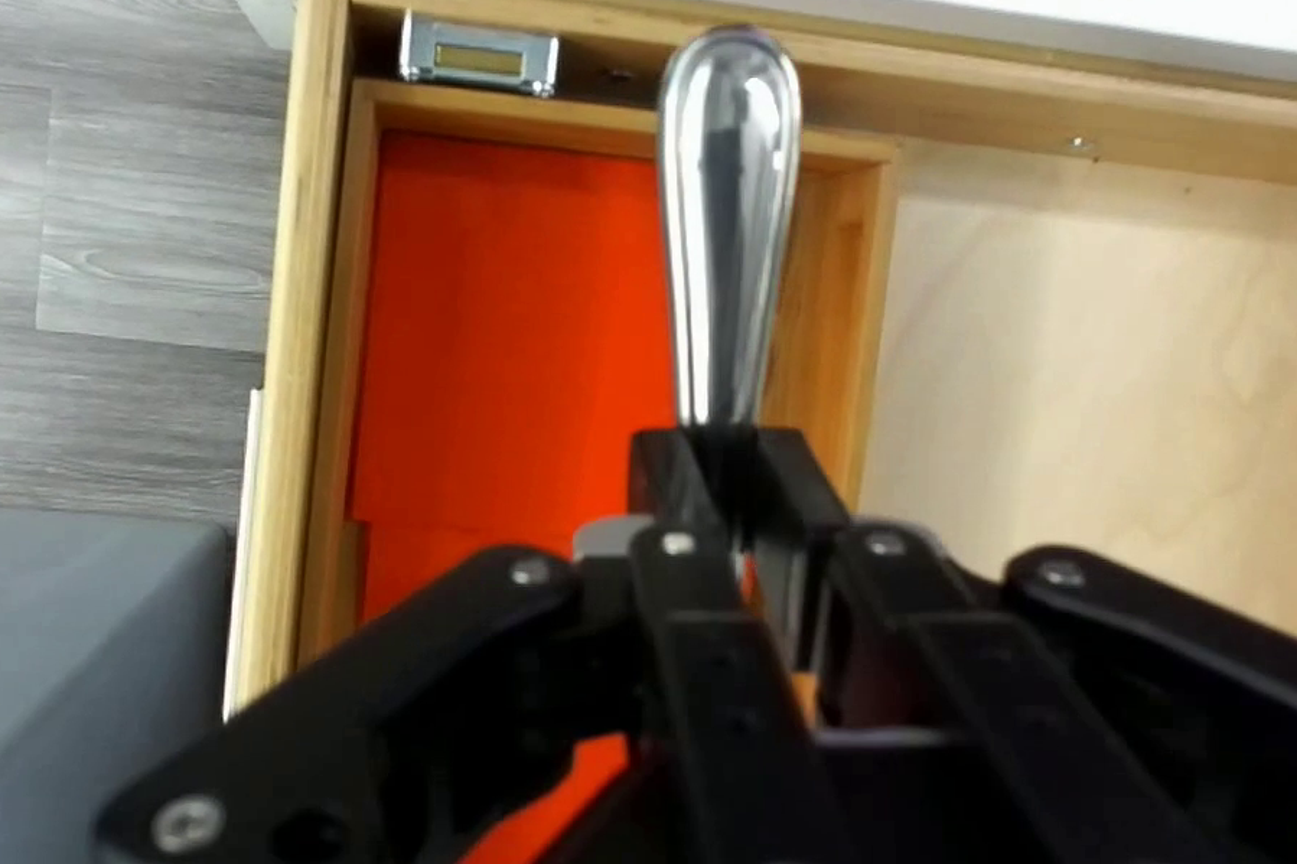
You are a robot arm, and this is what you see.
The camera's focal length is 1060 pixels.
Question: How long would the silver knife at [729, 219] be if I held it up to a ruler?
Answer: Around 6.0cm

Question: Checking: how far is the silver knife at [729, 219] from my camera right now?
Answer: Around 15.9cm

Question: I'd like to know the width of the silver knife at [729, 219].
Answer: Around 1.9cm

Question: distance from the silver knife at [729, 219] to the drawer at [1133, 335]?
Answer: Around 28.0cm

Question: Estimate the camera's range to the drawer at [1133, 335].
Answer: Around 37.2cm

